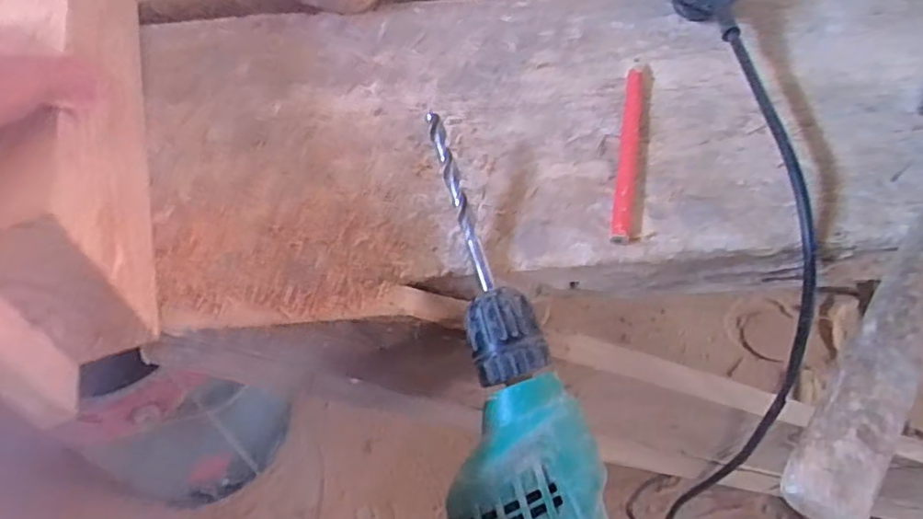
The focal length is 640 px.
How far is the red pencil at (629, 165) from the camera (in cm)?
40.9
